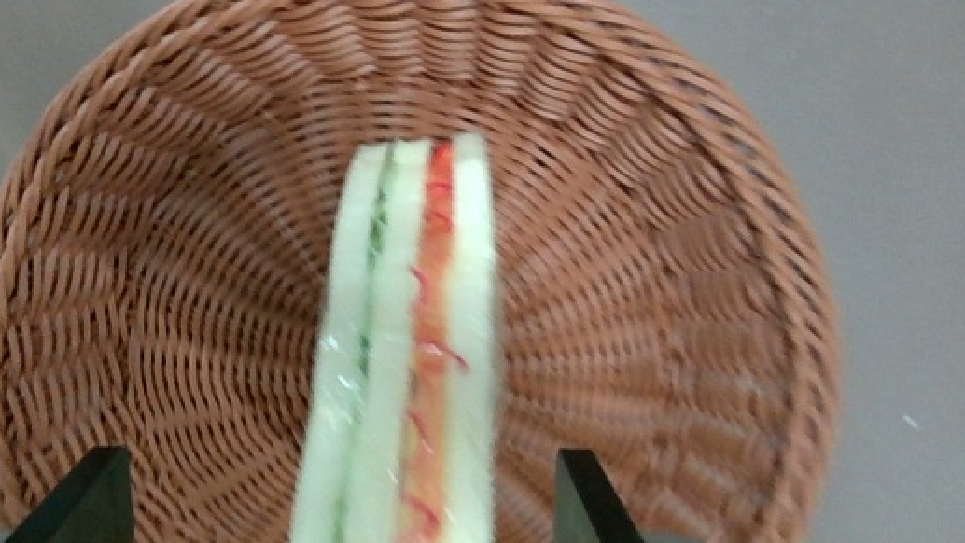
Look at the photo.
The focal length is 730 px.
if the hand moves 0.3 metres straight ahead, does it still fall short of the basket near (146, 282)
No
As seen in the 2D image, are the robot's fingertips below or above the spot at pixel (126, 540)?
Above
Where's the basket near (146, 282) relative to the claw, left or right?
Left
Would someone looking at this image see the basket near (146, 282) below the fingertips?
No
